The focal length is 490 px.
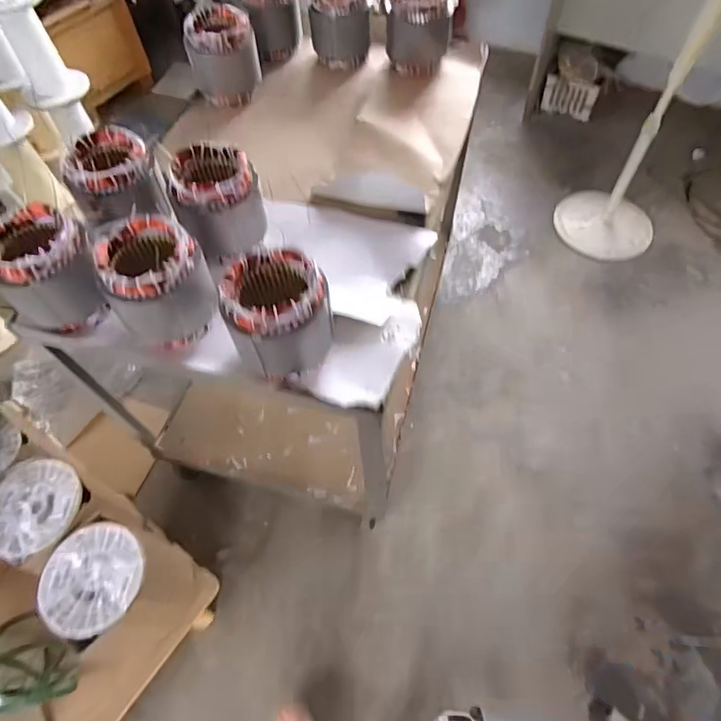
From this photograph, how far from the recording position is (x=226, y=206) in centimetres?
82.7

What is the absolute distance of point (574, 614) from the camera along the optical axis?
145.1 cm

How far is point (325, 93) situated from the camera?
1.245 m

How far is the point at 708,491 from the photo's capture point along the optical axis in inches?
60.55

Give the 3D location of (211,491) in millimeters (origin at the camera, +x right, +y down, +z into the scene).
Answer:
(-455, 401, 1490)

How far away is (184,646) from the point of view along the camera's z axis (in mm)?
1308

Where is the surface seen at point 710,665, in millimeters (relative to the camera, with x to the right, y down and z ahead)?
(933, 815, 1302)

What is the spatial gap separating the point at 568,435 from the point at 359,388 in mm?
1129

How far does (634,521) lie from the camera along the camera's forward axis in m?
1.464

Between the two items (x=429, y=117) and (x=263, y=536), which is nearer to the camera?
(x=429, y=117)

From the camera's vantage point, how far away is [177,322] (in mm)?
797

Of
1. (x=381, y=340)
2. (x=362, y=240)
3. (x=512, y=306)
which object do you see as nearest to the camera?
(x=381, y=340)

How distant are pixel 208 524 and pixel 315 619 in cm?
41.6

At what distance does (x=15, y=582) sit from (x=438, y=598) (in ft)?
3.738

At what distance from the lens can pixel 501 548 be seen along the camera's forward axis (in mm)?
1505

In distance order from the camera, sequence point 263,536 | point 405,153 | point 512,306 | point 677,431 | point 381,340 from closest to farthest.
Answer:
point 381,340, point 405,153, point 263,536, point 677,431, point 512,306

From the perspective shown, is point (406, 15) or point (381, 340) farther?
point (406, 15)

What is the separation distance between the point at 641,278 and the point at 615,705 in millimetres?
1587

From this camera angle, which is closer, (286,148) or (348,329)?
(348,329)

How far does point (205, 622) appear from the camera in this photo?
1.345 m

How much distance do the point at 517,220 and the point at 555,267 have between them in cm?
34.3

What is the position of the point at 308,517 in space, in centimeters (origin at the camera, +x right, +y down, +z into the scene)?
(-15.6, 46.9, 145.4)

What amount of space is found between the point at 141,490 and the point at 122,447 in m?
0.275
